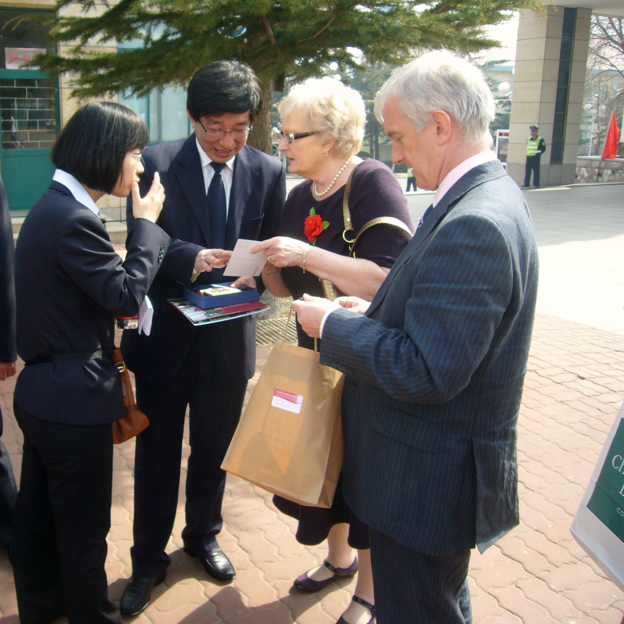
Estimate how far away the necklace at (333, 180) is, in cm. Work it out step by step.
Edge pixels: (352, 155), (315, 199)
True size parallel to the image plane ~ 16.0 cm
Size in the image = sqrt((352 - 315)**2 + (199 - 155)**2) = 57 px
Focal length ~ 700 px
Depth = focal length * true size / size in the image = 700 * 16.0 / 57 = 196.5 cm
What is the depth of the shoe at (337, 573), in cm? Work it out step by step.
Edge pixels: (294, 586), (358, 559)
True size parallel to the image plane ~ 24.0 cm
Size in the image = sqrt((358 - 294)**2 + (586 - 559)**2) = 69 px
Depth = focal length * true size / size in the image = 700 * 24.0 / 69 = 243.5 cm
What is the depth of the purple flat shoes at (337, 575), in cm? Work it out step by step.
Edge pixels: (294, 586), (357, 560)
True size parallel to the image plane ~ 24.0 cm
Size in the image = sqrt((357 - 294)**2 + (586 - 560)**2) = 68 px
Depth = focal length * true size / size in the image = 700 * 24.0 / 68 = 247.1 cm
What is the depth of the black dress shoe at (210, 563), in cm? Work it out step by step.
Edge pixels: (185, 546), (222, 581)
True size parallel to the image plane ~ 18.4 cm
Size in the image = sqrt((222 - 185)**2 + (581 - 546)**2) = 51 px
Depth = focal length * true size / size in the image = 700 * 18.4 / 51 = 252.5 cm
